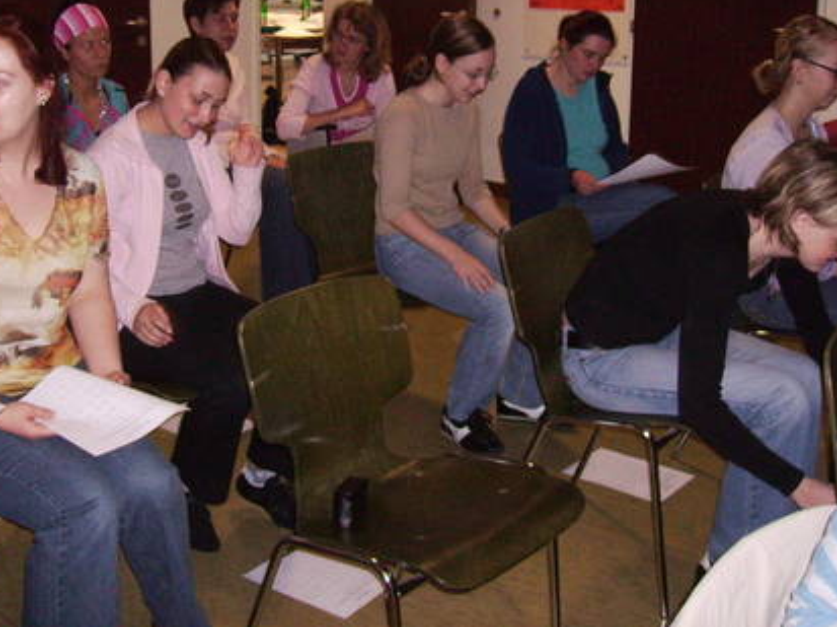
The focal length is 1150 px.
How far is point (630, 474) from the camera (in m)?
3.344
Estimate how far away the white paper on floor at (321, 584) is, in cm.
274.8
